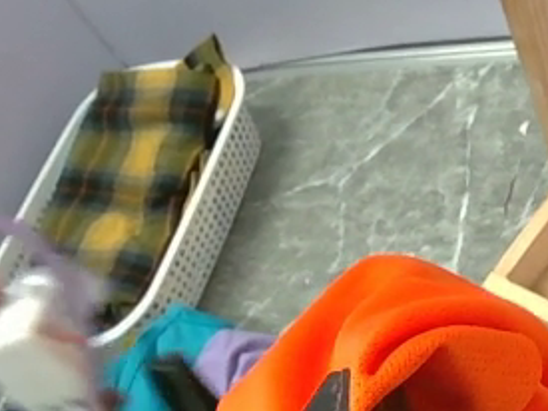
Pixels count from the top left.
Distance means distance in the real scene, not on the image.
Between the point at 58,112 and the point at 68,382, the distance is 68.9 centimetres.
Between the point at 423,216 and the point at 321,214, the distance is 11.4 centimetres.
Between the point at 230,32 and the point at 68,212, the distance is 29.3 centimetres.
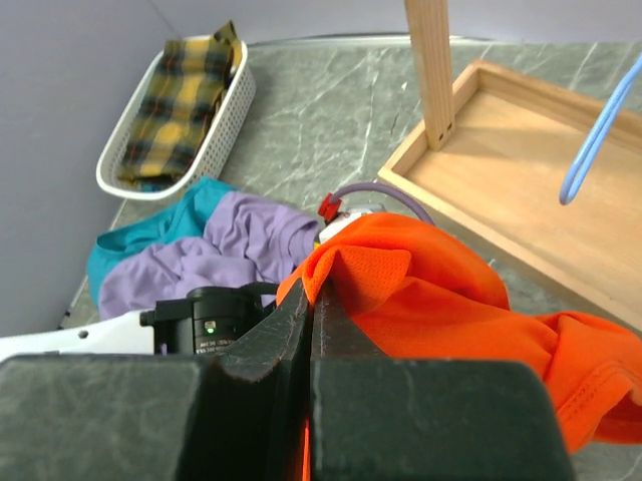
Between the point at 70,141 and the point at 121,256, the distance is 28.3 centimetres.
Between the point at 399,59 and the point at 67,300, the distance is 78.6 centimetres.
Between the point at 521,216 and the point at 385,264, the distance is 45.0 centimetres.
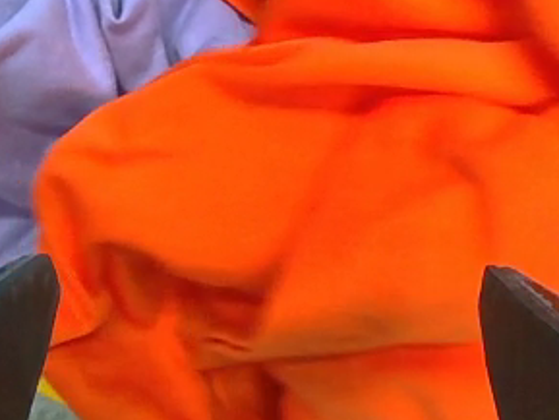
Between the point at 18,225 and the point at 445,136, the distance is 17.4 centimetres.
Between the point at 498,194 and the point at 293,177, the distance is 5.6 centimetres.
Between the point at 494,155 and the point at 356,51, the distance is 4.5 centimetres.
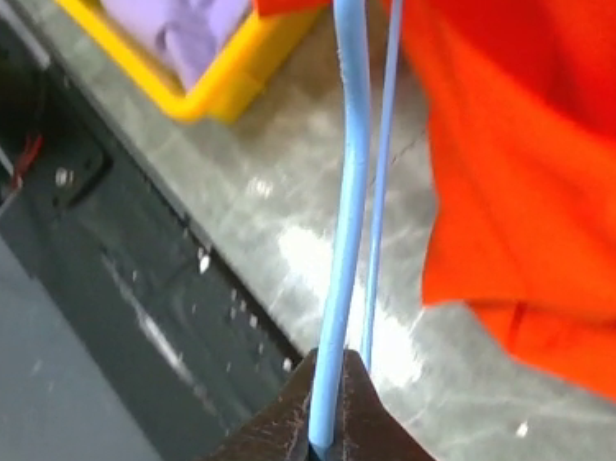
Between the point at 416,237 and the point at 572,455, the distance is 15.7 centimetres.
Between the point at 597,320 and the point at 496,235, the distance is 6.4 centimetres.
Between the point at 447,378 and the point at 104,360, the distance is 25.3 centimetres.
